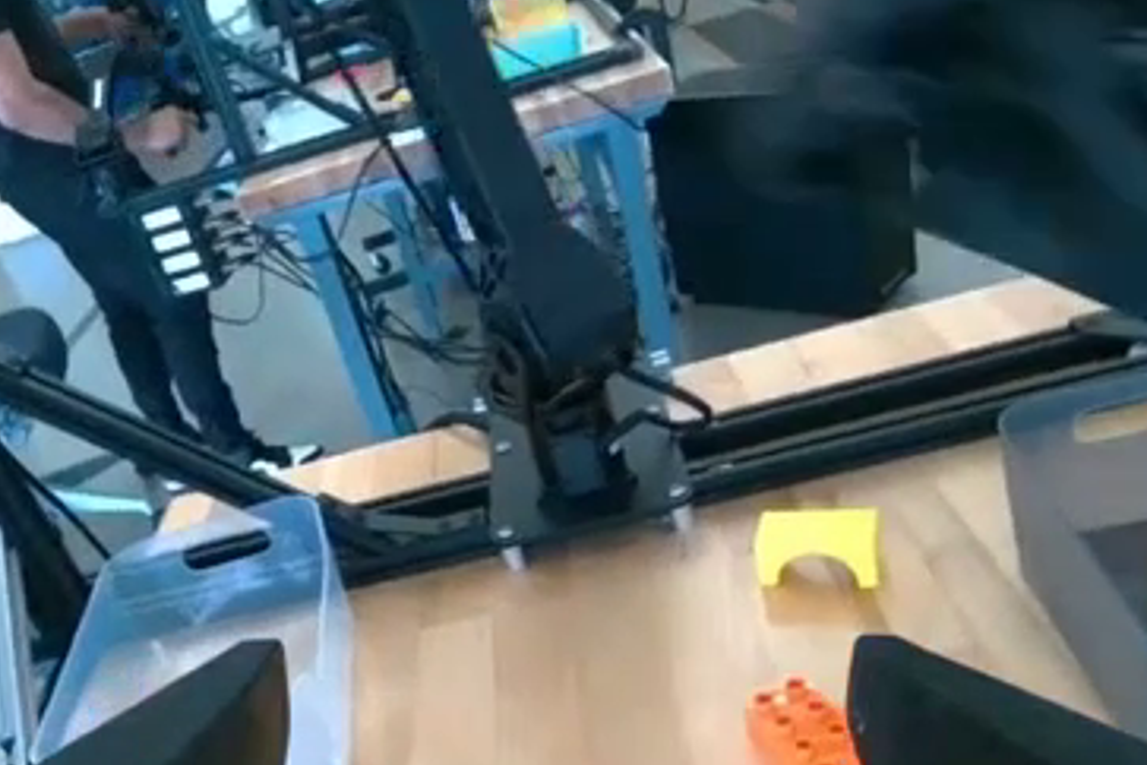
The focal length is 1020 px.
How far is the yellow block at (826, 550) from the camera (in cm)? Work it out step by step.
True span ≈ 6.2 cm
Endpoints: (756, 550), (876, 550)
Span in pixels = 876 - 756 = 120 px
Depth = focal length * true span / span in pixels = 1020 * 6.2 / 120 = 52.7 cm
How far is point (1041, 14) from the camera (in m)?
0.22
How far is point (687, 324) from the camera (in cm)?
270.2
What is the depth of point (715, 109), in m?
2.45
